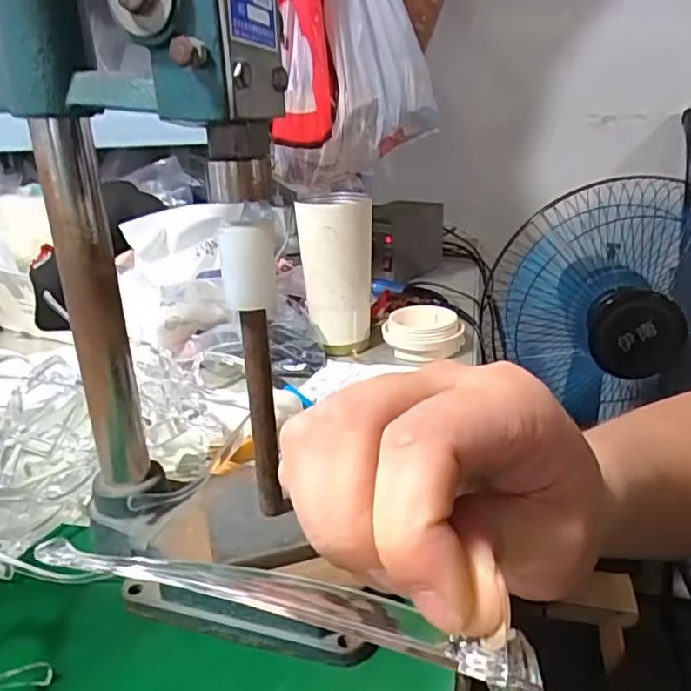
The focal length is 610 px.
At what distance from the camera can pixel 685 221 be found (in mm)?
670

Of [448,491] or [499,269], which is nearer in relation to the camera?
[448,491]

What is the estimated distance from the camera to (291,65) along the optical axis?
640 millimetres

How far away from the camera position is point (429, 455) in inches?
5.17

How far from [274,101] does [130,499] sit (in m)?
0.23

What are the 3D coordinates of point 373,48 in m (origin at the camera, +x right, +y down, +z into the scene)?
(0.030, -0.316, 0.646)

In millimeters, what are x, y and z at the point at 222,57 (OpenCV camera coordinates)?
(-49, -114, 240)

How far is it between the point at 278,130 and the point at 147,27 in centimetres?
43.7

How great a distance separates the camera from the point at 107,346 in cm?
34.4

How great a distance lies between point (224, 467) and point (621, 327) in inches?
18.25

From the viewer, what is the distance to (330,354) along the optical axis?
2.168 feet

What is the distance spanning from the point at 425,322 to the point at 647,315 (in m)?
0.24

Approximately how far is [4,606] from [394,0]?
637 millimetres

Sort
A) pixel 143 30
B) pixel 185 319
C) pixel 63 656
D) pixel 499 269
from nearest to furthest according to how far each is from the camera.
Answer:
pixel 143 30 → pixel 63 656 → pixel 185 319 → pixel 499 269

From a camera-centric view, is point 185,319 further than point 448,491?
Yes

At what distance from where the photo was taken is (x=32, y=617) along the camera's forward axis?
339 millimetres

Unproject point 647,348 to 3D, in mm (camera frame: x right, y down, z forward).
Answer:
(336, 3, 675)

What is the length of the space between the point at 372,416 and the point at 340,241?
0.48 m

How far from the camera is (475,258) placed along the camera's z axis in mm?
1033

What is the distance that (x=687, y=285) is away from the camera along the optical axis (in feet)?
2.45

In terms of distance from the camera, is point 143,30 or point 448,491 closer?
point 448,491

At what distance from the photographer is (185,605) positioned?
0.33 metres

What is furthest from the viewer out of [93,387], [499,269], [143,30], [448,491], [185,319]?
[499,269]
